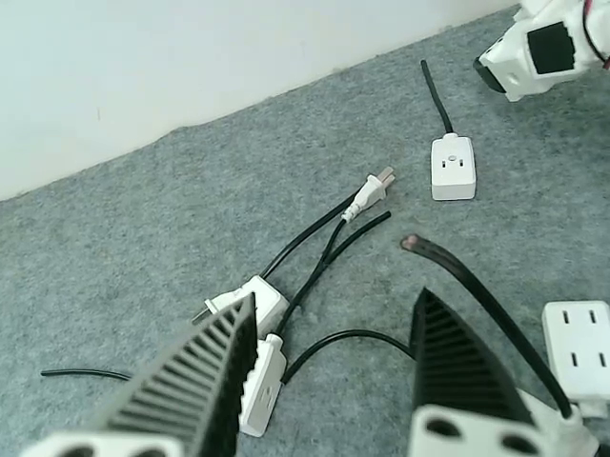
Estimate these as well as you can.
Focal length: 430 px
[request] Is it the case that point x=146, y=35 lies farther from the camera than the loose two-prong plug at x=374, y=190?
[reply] yes
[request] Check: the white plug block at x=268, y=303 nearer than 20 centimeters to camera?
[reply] no
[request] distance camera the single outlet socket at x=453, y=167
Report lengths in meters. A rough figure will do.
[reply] Somewhere near 0.31 meters.
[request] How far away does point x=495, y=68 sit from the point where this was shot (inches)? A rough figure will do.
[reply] Depth: 11 inches.
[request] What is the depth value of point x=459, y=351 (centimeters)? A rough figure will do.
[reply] Its depth is about 10 centimeters.
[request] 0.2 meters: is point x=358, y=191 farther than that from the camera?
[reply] yes
